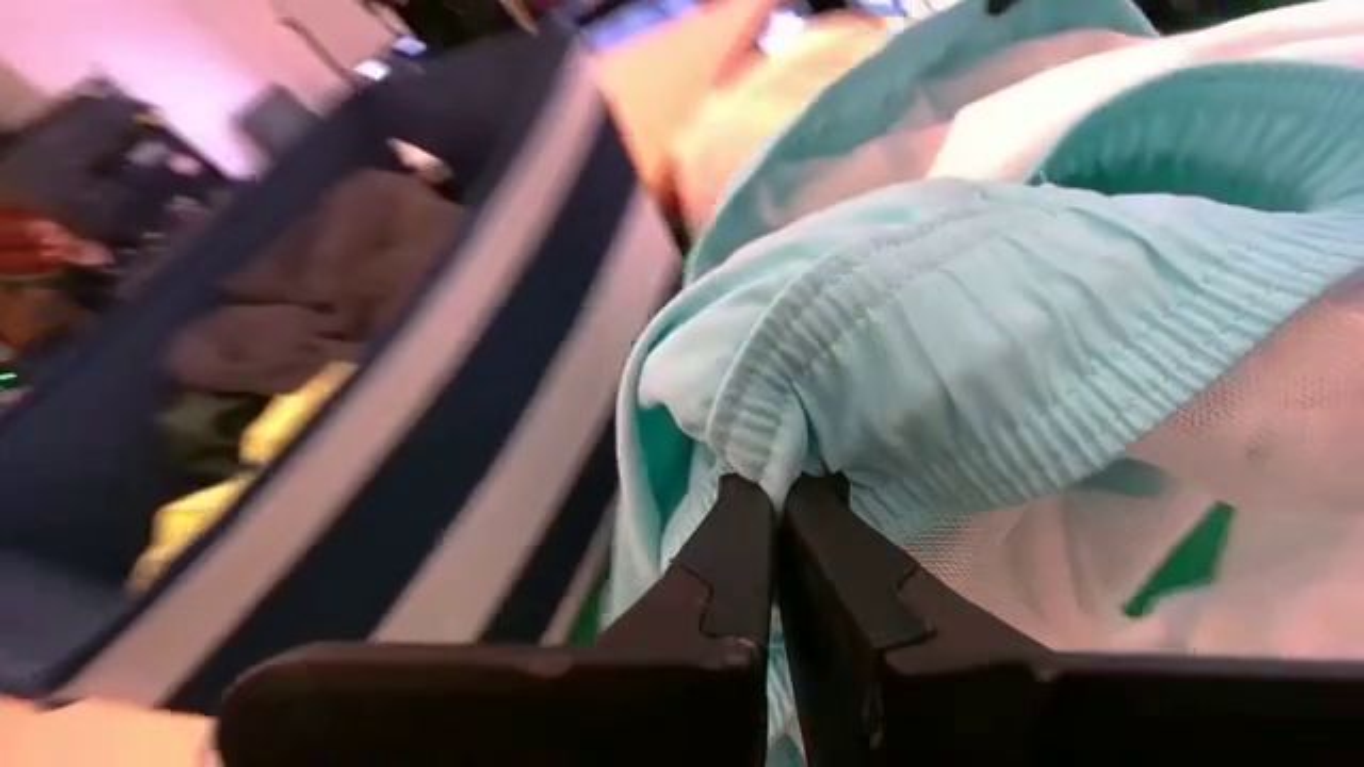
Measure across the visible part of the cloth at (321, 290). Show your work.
True size ~ 18.8 cm
Opposite edges: (205, 391), (435, 194)
Size in pixels = sqrt((435 - 205)**2 + (391 - 194)**2) = 303 px
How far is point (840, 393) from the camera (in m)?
0.10
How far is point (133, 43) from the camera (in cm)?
312.5
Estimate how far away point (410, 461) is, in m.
0.29
